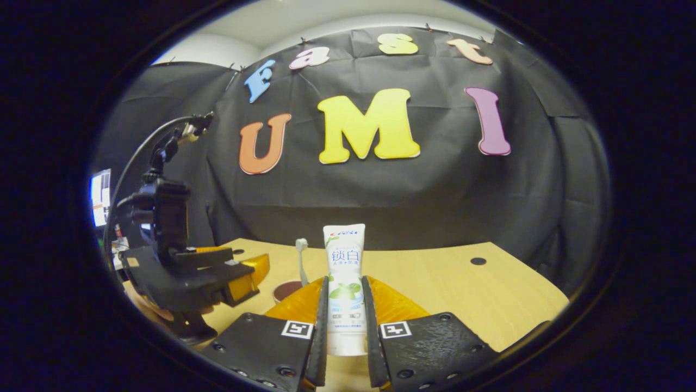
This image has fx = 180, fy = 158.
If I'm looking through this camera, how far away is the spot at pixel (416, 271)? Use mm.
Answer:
~415 mm
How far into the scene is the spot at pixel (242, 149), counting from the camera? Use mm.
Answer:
~728 mm
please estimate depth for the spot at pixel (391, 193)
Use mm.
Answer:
~553 mm
